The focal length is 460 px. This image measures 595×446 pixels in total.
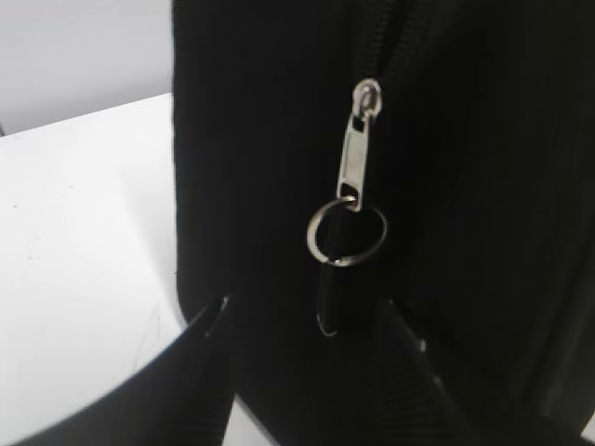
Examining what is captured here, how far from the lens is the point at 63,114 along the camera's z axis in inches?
14.39

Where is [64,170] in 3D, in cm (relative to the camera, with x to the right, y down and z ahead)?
(-15.1, -2.4, 29.9)

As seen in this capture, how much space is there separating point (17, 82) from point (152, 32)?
0.351ft

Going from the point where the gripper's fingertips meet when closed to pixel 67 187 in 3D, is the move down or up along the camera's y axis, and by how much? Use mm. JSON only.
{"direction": "up", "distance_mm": 45}

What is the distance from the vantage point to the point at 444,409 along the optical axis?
7.0 cm

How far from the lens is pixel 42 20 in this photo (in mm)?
326

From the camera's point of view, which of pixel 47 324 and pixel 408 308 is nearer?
pixel 408 308

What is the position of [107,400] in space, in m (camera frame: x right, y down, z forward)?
(-0.030, 0.030, 0.073)

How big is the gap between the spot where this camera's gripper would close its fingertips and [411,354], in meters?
0.04

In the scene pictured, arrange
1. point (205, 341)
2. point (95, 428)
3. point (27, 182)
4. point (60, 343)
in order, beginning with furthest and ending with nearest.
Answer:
point (27, 182)
point (60, 343)
point (205, 341)
point (95, 428)

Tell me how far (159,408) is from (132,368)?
14.5 centimetres

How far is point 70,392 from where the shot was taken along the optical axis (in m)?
0.19

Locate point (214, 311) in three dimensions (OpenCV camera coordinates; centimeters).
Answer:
(-1.9, 2.4, 10.5)

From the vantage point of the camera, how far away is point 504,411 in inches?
2.77

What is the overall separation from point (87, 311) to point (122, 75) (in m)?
0.23

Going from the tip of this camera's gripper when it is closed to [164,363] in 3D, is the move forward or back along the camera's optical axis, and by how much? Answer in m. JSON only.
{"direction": "back", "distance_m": 0.037}

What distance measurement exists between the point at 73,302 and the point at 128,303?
26mm

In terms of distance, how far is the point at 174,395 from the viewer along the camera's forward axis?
0.07m

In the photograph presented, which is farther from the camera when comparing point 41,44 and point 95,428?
point 41,44

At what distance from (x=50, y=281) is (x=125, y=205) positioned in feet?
0.20

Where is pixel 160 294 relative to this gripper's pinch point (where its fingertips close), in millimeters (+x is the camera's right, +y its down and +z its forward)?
(-71, 11, 108)

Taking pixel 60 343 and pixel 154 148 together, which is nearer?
pixel 60 343

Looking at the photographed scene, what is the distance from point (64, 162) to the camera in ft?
1.00

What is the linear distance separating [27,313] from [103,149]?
0.13m

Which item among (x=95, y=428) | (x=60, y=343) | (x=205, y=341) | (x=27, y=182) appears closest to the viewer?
(x=95, y=428)

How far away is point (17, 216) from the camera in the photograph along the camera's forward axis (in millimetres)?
266

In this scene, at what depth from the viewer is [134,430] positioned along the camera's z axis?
6.3cm
